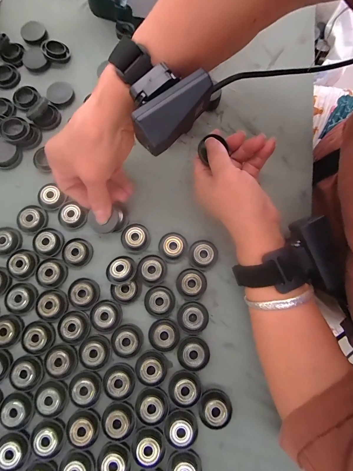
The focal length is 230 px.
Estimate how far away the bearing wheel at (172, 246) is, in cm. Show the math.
Edge pixels: (158, 246), (186, 246)
True size ≈ 3.1 cm
Apparent size = 186 - 158 = 28 px
Distance from the camera = focal length × true size / apparent size = 230 × 3.1 / 28 = 25.5 cm
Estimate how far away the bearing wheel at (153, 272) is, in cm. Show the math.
Edge pixels: (151, 255), (151, 285)
True size ≈ 3.3 cm
Apparent size = 285 - 255 = 30 px
Distance from the camera = focal length × true size / apparent size = 230 × 3.3 / 30 = 25.3 cm
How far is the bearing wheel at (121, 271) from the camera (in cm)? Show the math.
Edge pixels: (106, 270), (136, 270)
True size ≈ 3.2 cm
Apparent size = 136 - 106 = 30 px
Distance from the camera = focal length × true size / apparent size = 230 × 3.2 / 30 = 24.5 cm
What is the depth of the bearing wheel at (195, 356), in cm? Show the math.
Edge pixels: (193, 336), (193, 371)
True size ≈ 3.5 cm
Apparent size = 371 - 336 = 35 px
Distance from the camera = focal length × true size / apparent size = 230 × 3.5 / 35 = 23.0 cm
